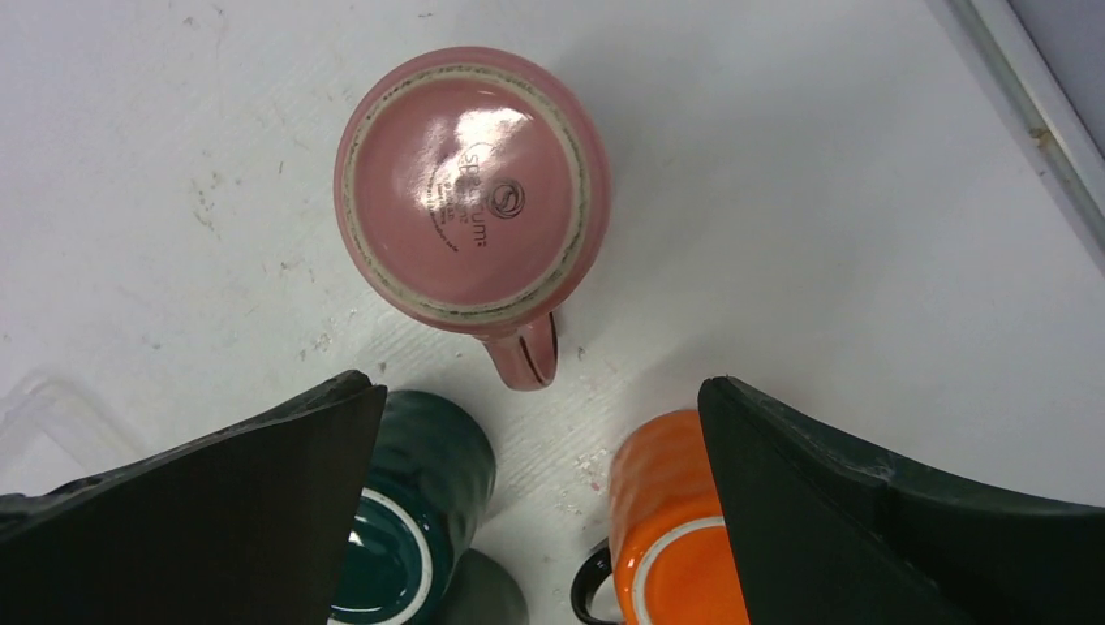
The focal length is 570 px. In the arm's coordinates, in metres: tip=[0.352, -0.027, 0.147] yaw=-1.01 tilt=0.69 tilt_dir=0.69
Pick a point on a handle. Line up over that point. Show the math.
Handle: pixel (523, 352)
Spot straight below the gripper: (570, 294)
Gap right in the image ~ -0.014 m
Gap up in the image ~ -0.013 m
Image right, in the arm's axes = (cos(yaw), sin(yaw)) = (cos(-1.01), sin(-1.01)) = (0.532, -0.847)
Image up, in the arm's axes = (-sin(yaw), cos(yaw)) = (0.847, 0.532)
Move = gap right * image right + gap up * image up = -0.014 * (0.532, -0.847) + (-0.013) * (0.847, 0.532) = (-0.018, 0.005) m
New position = tip + move = (0.352, -0.027) + (-0.018, 0.005) = (0.334, -0.022) m
Distance to move = sqrt((-0.018)**2 + 0.005**2) = 0.019 m
Lined up already (within 0.02 m)? 0.019 < 0.02, so yes
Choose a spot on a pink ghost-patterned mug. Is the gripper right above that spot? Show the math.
Pink ghost-patterned mug: pixel (473, 169)
Spot straight below the gripper: (570, 294)
Gap right in the image ~ -0.019 m
Gap up in the image ~ 0.054 m
Image right, in the arm's axes = (cos(yaw), sin(yaw)) = (cos(-1.01), sin(-1.01)) = (0.532, -0.847)
Image up, in the arm's axes = (-sin(yaw), cos(yaw)) = (0.847, 0.532)
Move = gap right * image right + gap up * image up = -0.019 * (0.532, -0.847) + 0.054 * (0.847, 0.532) = (0.036, 0.045) m
New position = tip + move = (0.352, -0.027) + (0.036, 0.045) = (0.388, 0.018) m
Distance to move = sqrt(0.036**2 + 0.045**2) = 0.058 m
Lined up (within 0.02 m)? 0.058 >= 0.02, so no
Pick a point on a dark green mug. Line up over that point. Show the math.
Dark green mug: pixel (431, 472)
Spot straight below the gripper: (570, 294)
Gap right in the image ~ -0.056 m
Gap up in the image ~ -0.069 m
Image right, in the arm's axes = (cos(yaw), sin(yaw)) = (cos(-1.01), sin(-1.01)) = (0.532, -0.847)
Image up, in the arm's axes = (-sin(yaw), cos(yaw)) = (0.847, 0.532)
Move = gap right * image right + gap up * image up = -0.056 * (0.532, -0.847) + (-0.069) * (0.847, 0.532) = (-0.088, 0.011) m
New position = tip + move = (0.352, -0.027) + (-0.088, 0.011) = (0.264, -0.016) m
Distance to move = sqrt((-0.088)**2 + 0.011**2) = 0.089 m
Lined up already (within 0.02 m)? 0.089 >= 0.02, so no
